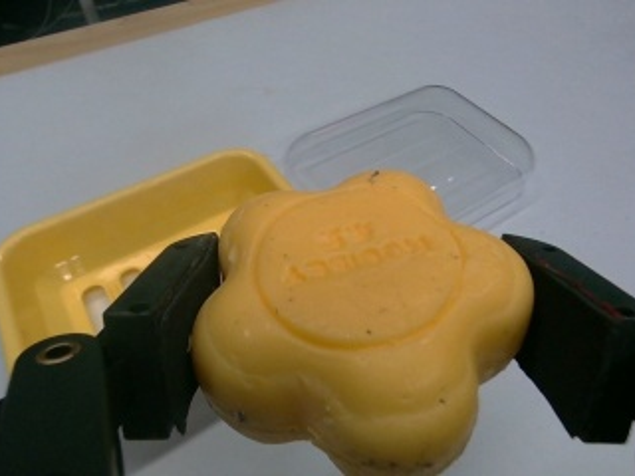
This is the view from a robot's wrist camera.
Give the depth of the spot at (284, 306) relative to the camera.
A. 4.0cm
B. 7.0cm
B.

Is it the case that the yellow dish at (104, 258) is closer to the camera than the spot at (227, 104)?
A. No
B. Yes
B.

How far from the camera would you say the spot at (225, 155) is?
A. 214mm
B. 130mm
A.

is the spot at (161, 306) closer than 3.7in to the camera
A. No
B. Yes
B.

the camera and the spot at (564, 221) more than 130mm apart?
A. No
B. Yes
B.

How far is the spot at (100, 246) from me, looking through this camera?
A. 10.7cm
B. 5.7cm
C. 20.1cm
C.

